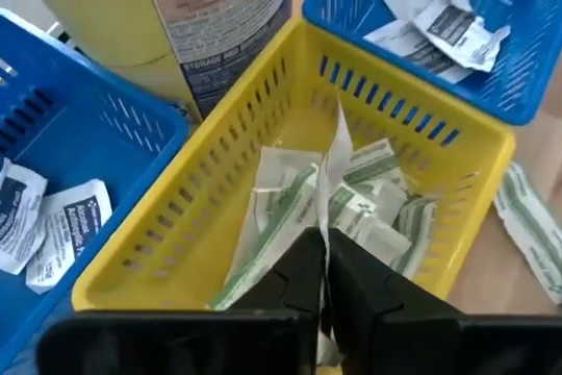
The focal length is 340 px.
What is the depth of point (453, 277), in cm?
12.3
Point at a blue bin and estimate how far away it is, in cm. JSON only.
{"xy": [54, 115], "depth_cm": 19.2}
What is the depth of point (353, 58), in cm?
15.4
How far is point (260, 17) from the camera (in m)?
0.131
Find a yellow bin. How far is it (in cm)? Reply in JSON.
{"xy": [158, 269], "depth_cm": 15.5}
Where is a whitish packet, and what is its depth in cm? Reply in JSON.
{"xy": [452, 27], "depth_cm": 21.1}
